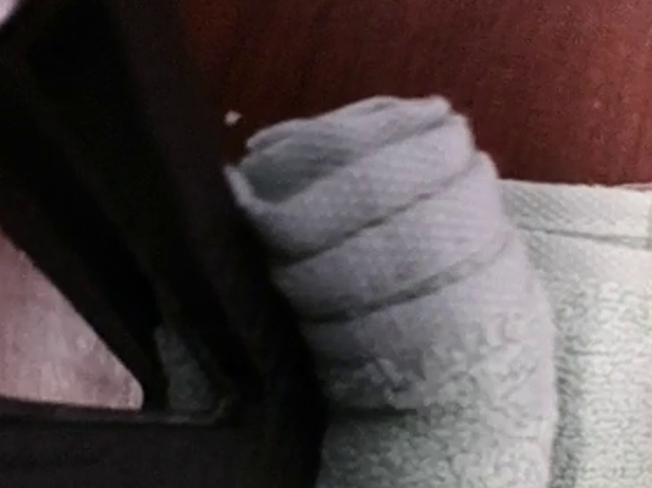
> Find the distance between the small mint-green towel located at [431, 411] and the camera.
1. 6.0 cm 2. 4.2 cm 3. 3.0 cm 4. 8.4 cm
1.
> Find the distance between point [171, 53] and the camera.
1. 2.6 cm 2. 5.1 cm
2.
> Find the distance between point [246, 21] and the camera.
1. 5.4 cm 2. 9.7 cm 3. 3.0 cm 4. 1.7 cm
2.
> Find the distance between point [561, 60] and the camera.
1. 9.1 cm 2. 0.9 cm 3. 4.2 cm 4. 1.9 cm
1.
> Find the distance between point [554, 200] and the camera.
1. 18.4 cm 2. 4.4 cm 3. 37.6 cm 4. 9.0 cm
4.
> Find the distance between point [565, 311] and the camera.
1. 37.6 cm 2. 76.8 cm 3. 18.4 cm 4. 9.0 cm
4.
> If you measured straight from the small mint-green towel located at [431, 411] to point [593, 35] with a ruler, what would you get?
1. 1.9 cm 2. 6.9 cm 3. 3.6 cm
2.
> What's the distance from my viewpoint to point [282, 341]?
1. 6.5 cm 2. 2.2 cm 3. 1.3 cm 4. 3.8 cm
1.
